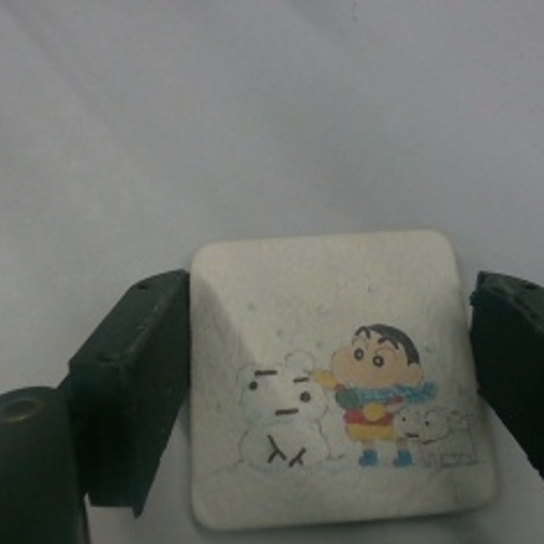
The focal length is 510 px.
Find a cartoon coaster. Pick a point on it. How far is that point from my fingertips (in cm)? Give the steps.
Where the fingertips would meet: at (328, 306), depth ≈ 11.2 cm
Cartoon coaster: at (339, 429), depth ≈ 8.2 cm
Ahead = object depth - fingertip depth = 8.2 - 11.2 = -3.0 cm
Right of the fingertips ≈ -0.1 cm
Down from the fingertips ≈ 1.8 cm
Distance = √(ahead² + right² + down²) = √((-3.0)² + (-0.1)² + 1.8²) = 3.5 cm
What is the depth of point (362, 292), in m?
0.090
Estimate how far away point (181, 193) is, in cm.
12.2
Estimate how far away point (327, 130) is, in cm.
12.8
